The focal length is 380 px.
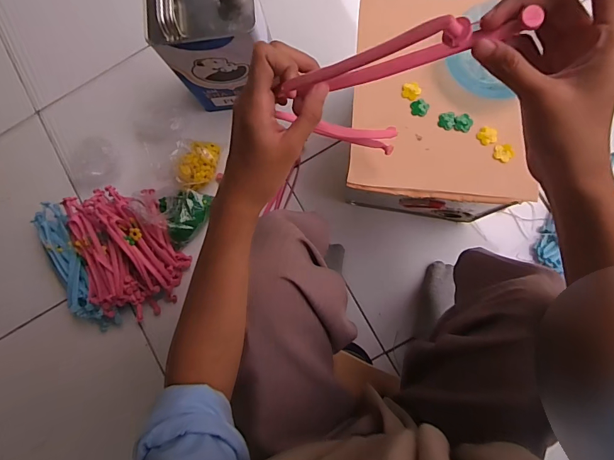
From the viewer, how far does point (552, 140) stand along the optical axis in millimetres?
231

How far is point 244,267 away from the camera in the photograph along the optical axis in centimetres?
32.7

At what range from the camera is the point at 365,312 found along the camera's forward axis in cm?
71.1

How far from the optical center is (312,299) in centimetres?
36.7

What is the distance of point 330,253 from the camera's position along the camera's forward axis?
708 mm

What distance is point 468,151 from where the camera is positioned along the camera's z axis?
19.02 inches

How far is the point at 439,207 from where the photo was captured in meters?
0.607

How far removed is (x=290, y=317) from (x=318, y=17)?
695 mm

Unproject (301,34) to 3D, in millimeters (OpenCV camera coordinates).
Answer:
(-11, -419, 812)

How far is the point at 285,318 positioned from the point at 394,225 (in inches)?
17.61

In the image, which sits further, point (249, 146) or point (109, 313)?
point (109, 313)

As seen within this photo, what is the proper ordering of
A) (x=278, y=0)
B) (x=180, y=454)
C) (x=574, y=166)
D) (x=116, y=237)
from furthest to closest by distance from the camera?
(x=278, y=0), (x=116, y=237), (x=180, y=454), (x=574, y=166)

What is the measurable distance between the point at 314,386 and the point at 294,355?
55mm

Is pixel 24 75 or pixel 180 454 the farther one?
pixel 24 75

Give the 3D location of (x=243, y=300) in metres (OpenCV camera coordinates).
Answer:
(-0.057, 0.062, 0.336)

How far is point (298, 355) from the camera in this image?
0.388 meters

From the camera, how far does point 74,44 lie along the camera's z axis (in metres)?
0.824

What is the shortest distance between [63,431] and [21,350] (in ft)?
0.580

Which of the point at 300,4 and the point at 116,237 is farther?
the point at 300,4

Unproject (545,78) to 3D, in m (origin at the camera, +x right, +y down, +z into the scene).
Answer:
(0.138, -0.088, 0.220)

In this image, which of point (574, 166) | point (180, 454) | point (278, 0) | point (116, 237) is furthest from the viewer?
point (278, 0)

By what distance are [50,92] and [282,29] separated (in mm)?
525

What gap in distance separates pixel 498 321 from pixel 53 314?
2.588 feet
